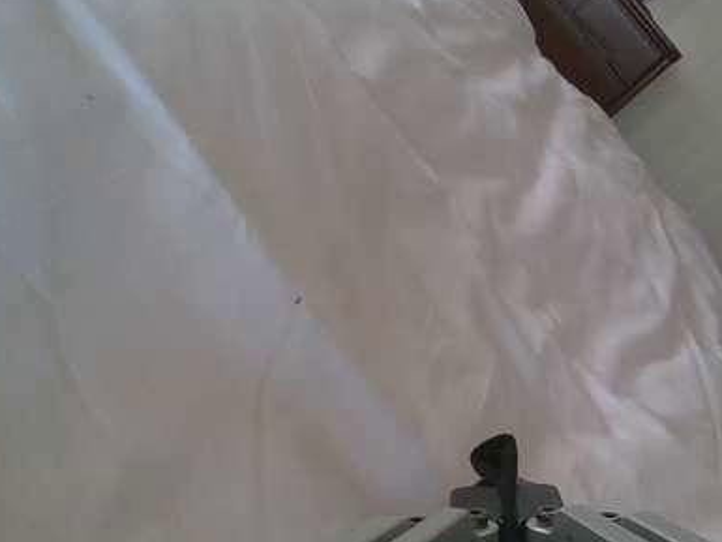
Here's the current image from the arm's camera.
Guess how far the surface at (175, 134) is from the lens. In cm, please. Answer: approx. 22.2 cm
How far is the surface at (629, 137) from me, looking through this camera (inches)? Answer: approx. 129.1 in
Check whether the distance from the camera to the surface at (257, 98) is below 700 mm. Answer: yep
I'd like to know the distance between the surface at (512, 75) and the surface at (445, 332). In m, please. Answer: approx. 0.675 m
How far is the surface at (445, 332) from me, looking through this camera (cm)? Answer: approx. 30.6 cm
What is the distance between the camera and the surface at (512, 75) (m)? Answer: approx. 0.908 m
